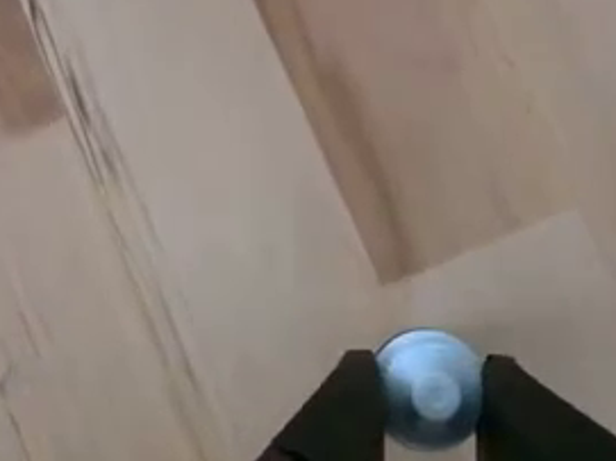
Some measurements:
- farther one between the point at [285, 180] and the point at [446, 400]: point at [285, 180]
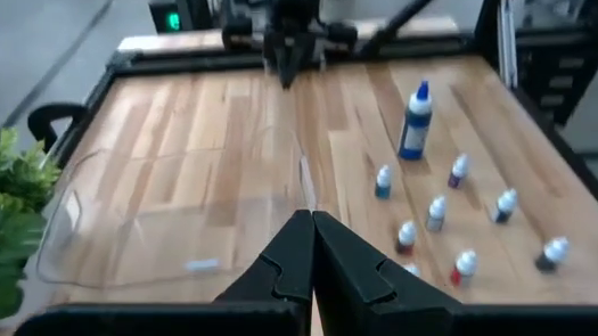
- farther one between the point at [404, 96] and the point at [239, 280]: point at [404, 96]
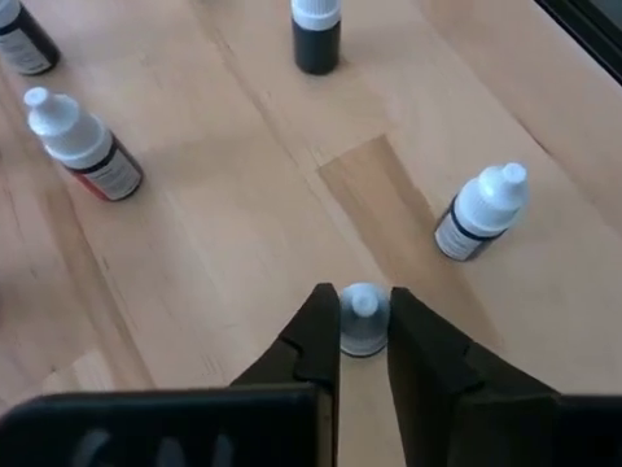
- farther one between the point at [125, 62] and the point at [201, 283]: point at [125, 62]
